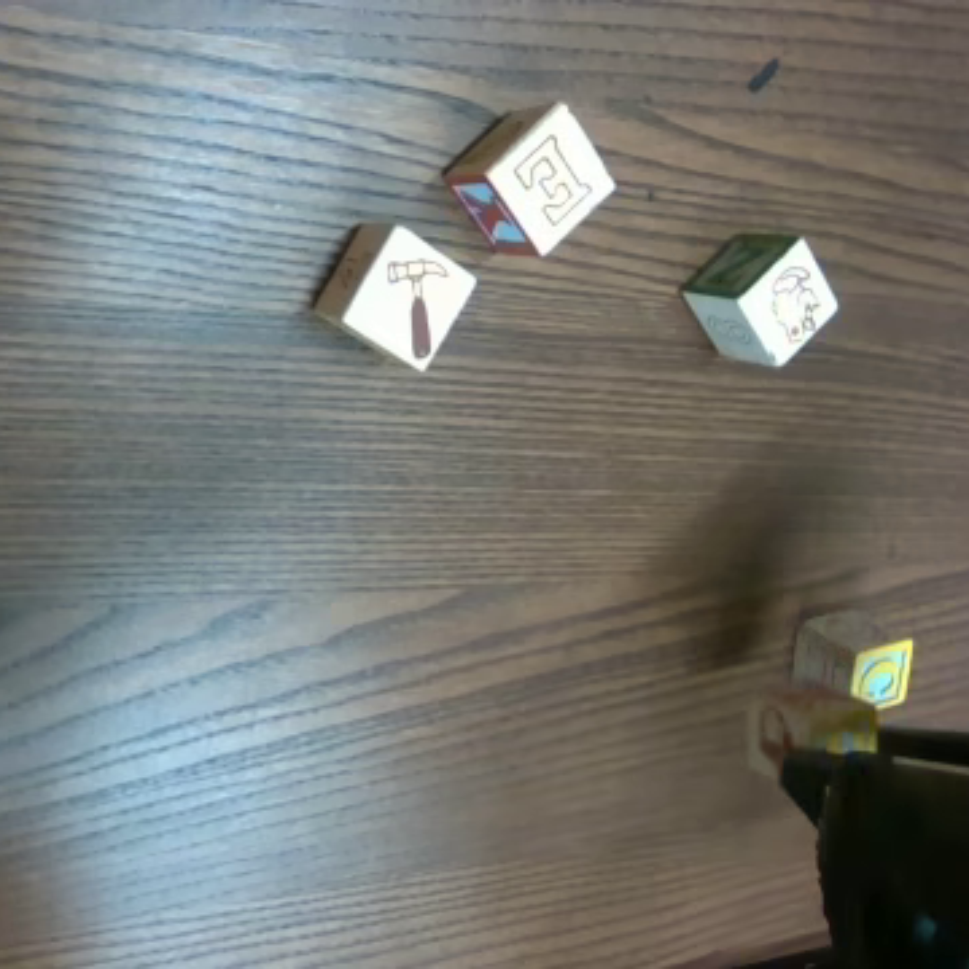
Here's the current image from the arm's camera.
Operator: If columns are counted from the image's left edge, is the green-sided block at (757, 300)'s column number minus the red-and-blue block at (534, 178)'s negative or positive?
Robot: positive
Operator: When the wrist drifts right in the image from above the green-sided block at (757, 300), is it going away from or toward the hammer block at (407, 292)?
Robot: away from
